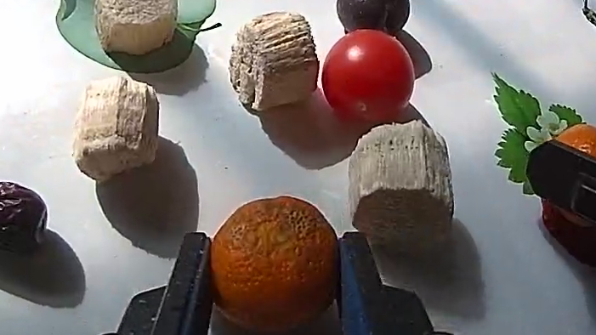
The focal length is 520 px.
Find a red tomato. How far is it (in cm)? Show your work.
Pixel: (369, 69)
Edge pixels: (357, 120), (379, 30)
Size in the image = √((379 - 357)² + (120 - 30)²) = 93 px
Physical size ≈ 2.9 cm
Depth = focal length · physical size / size in the image = 520 · 2.9 / 93 = 16.2 cm
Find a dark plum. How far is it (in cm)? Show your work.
Pixel: (369, 3)
Edge pixels: (336, 3), (409, 6)
Size in the image = √((409 - 336)² + (6 - 3)²) = 73 px
Physical size ≈ 2.7 cm
Depth = focal length · physical size / size in the image = 520 · 2.7 / 73 = 19.2 cm
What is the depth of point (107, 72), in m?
0.163
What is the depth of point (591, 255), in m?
0.150
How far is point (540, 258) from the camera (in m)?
0.150
